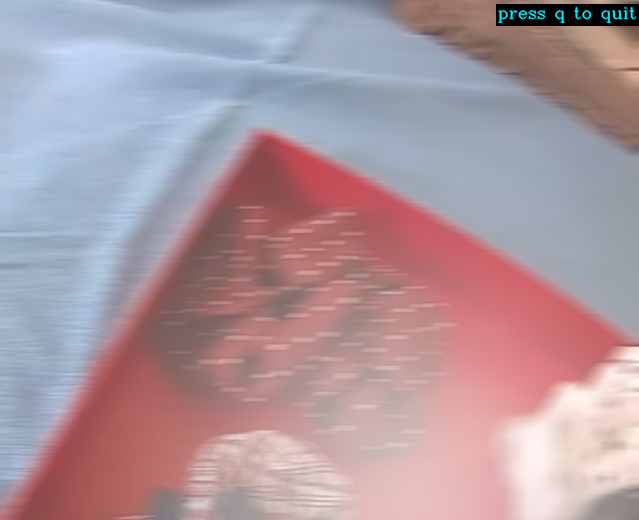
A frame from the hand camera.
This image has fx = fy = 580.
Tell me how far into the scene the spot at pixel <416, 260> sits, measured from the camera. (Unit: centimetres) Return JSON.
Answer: {"estimate_cm": 23.6}
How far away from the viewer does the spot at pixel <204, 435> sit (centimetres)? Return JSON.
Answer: {"estimate_cm": 16.5}
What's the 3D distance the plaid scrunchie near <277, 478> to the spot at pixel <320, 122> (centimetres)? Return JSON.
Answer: {"estimate_cm": 20.8}
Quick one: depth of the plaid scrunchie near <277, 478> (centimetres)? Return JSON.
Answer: {"estimate_cm": 12.7}
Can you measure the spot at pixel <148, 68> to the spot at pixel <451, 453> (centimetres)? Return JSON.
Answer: {"estimate_cm": 22.6}
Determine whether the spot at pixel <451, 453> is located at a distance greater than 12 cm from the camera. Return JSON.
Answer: {"estimate": true}
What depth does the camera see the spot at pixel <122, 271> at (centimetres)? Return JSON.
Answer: {"estimate_cm": 19.6}
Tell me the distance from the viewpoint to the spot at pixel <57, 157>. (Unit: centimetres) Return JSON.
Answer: {"estimate_cm": 22.1}
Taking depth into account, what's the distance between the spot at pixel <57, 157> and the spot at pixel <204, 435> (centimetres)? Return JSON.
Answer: {"estimate_cm": 13.3}
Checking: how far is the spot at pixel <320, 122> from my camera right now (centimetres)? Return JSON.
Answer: {"estimate_cm": 29.6}
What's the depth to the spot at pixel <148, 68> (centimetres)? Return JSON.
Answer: {"estimate_cm": 27.7}
